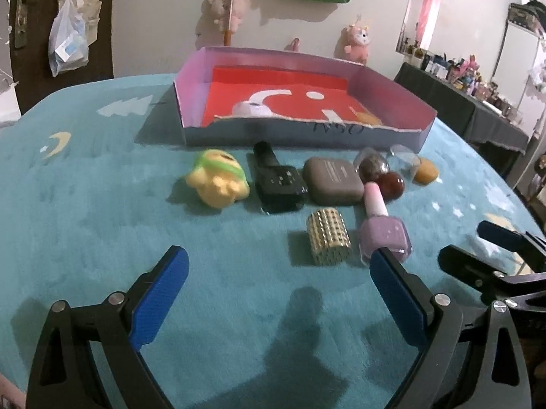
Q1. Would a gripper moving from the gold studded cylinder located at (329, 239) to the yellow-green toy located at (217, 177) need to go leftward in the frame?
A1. Yes

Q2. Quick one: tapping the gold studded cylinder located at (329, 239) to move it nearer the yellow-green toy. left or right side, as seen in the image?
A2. Right

